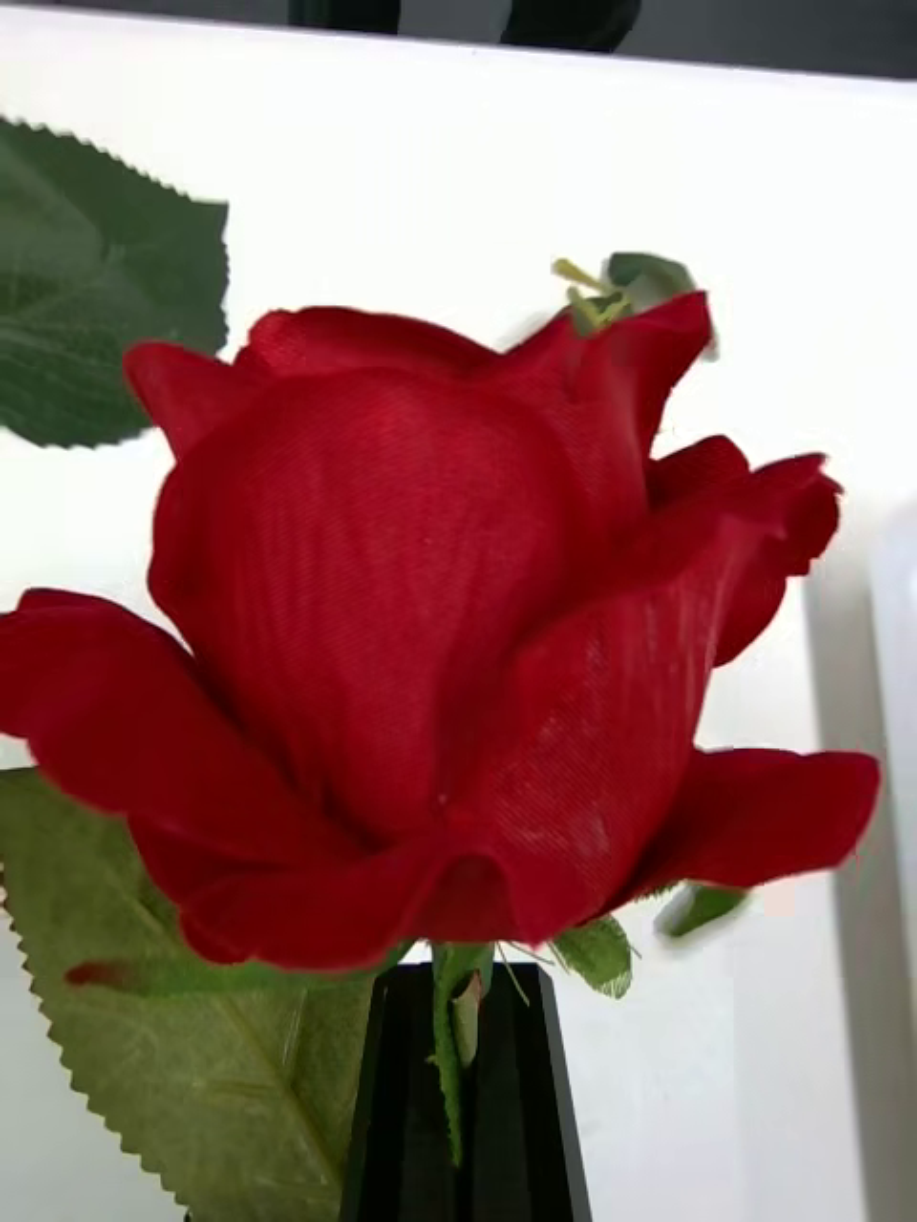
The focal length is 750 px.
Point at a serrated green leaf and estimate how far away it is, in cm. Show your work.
Location: (85, 256)
Opposite edges: (113, 157), (113, 442)
Span in the image = 442 - 157 = 285 px
Real span ≈ 8.4 cm
Distance from the camera = focal length * real span / span in the image = 750 * 8.4 / 285 = 22.1 cm
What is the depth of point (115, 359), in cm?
22.7
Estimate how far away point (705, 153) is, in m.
0.283
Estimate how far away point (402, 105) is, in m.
0.263
